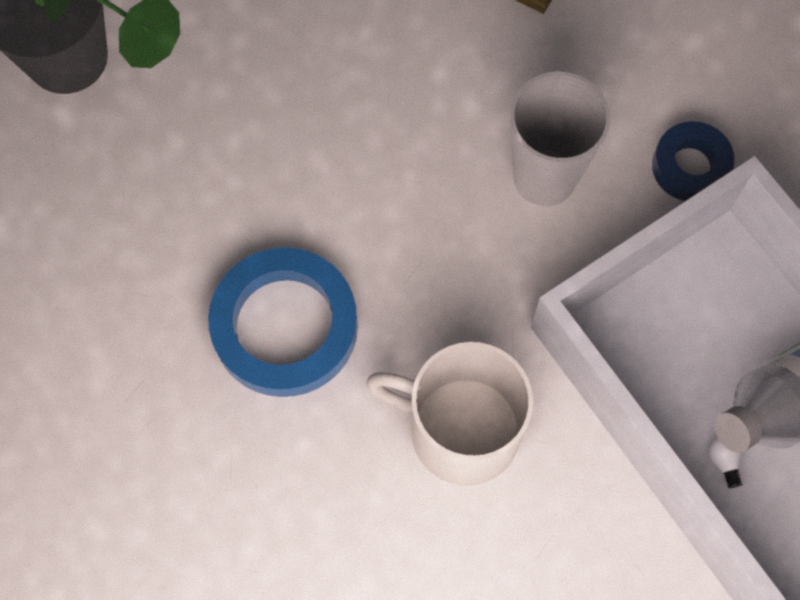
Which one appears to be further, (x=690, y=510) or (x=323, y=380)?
(x=323, y=380)

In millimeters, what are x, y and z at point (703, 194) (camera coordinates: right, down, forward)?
(227, -79, 954)

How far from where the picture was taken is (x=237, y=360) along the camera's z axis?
0.969m

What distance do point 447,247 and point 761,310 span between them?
0.824 ft

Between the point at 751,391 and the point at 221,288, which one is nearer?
the point at 751,391

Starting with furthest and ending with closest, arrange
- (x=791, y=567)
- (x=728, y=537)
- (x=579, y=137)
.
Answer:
(x=579, y=137) > (x=791, y=567) > (x=728, y=537)

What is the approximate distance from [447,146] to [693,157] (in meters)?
0.201

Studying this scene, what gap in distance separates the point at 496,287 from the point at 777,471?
25.5 centimetres

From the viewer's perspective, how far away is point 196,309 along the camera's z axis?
100.7 centimetres

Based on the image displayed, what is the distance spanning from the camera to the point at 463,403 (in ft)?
3.208

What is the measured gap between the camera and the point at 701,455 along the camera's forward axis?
96.5cm

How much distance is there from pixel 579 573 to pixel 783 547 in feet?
0.499

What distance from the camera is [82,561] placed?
3.103 feet

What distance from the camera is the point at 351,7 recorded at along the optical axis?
1.091 meters

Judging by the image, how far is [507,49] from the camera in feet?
3.536

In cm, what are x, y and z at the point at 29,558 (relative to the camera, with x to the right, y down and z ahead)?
(-27.4, 19.1, 94.7)

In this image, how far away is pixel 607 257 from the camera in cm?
93.9

